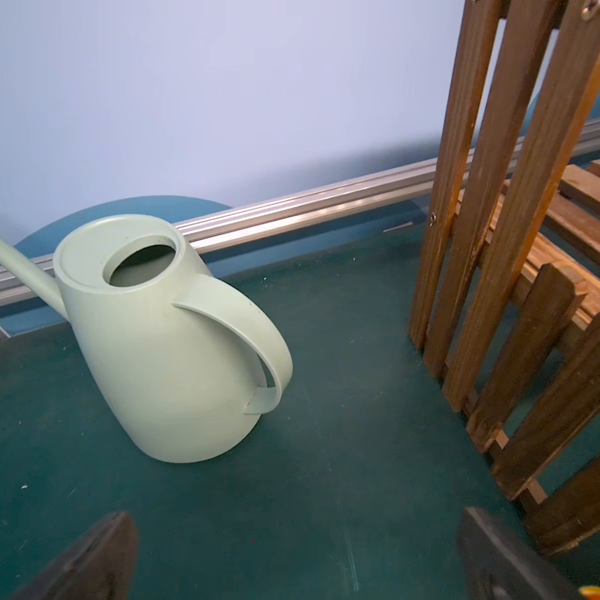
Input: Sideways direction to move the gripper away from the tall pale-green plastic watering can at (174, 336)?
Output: right
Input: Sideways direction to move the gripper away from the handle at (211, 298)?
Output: right
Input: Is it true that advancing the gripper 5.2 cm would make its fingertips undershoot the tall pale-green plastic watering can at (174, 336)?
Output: Yes.
